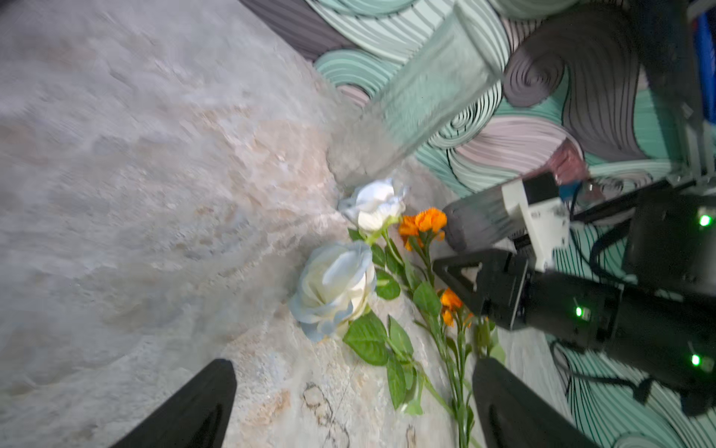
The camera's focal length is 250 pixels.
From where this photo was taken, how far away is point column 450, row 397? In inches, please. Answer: 12.1
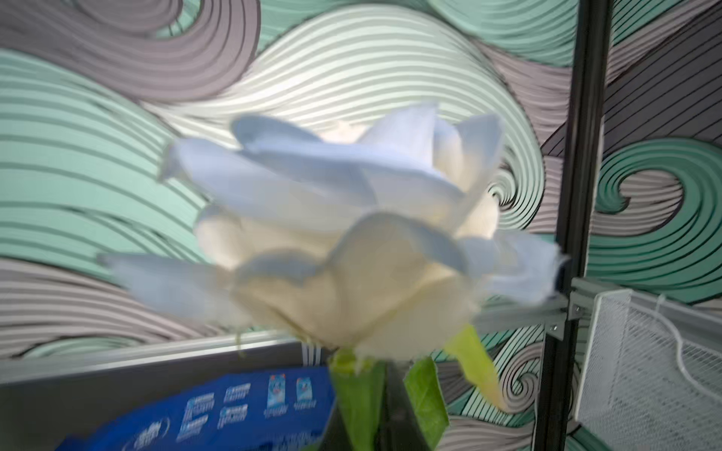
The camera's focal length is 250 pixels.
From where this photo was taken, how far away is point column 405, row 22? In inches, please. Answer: 11.8
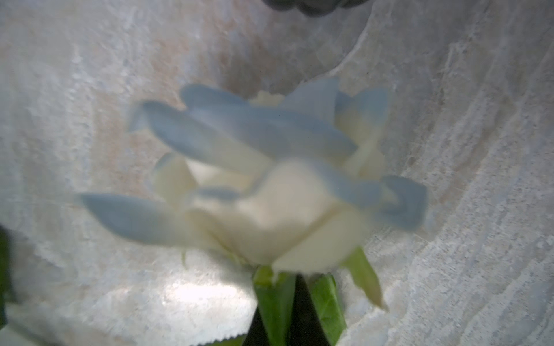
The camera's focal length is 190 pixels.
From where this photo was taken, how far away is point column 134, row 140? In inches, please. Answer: 3.3
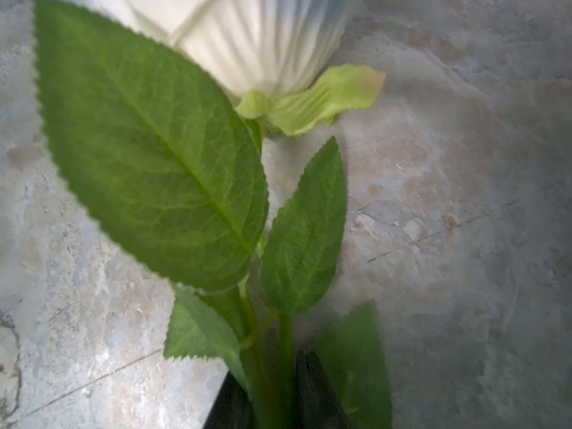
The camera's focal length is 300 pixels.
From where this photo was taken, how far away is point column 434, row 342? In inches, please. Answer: 4.0
